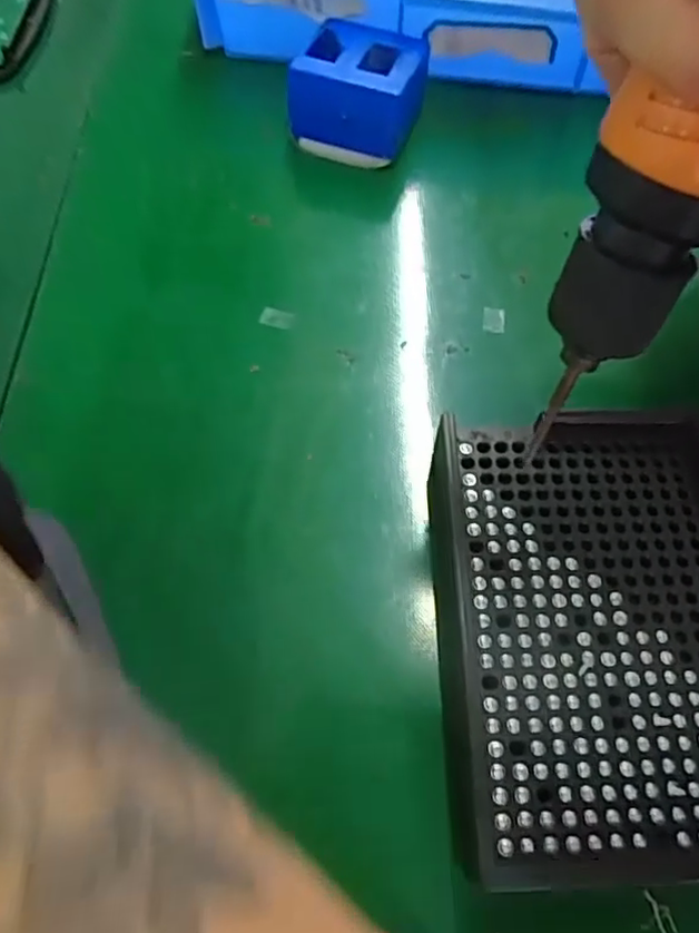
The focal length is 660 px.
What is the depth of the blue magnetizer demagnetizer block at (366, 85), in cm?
29.5
